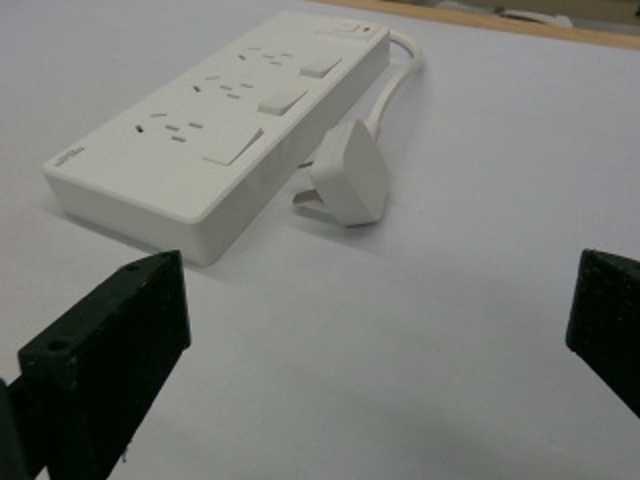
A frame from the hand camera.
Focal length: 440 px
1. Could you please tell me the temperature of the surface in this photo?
I'm sorry, but I can't tell the surface's temperature from a photo.
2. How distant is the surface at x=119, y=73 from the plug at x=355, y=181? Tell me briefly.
The distance separating the plug at x=355, y=181 and the surface at x=119, y=73 is roughly 9.0 in.
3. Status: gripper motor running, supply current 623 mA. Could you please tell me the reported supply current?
The reported supply current is 623 mA.
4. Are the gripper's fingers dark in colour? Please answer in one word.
Yes
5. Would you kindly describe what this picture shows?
A white power strip with its cord and plug rests on a pale surface, with two gripper fingers in the foreground.
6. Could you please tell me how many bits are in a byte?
Eight bits
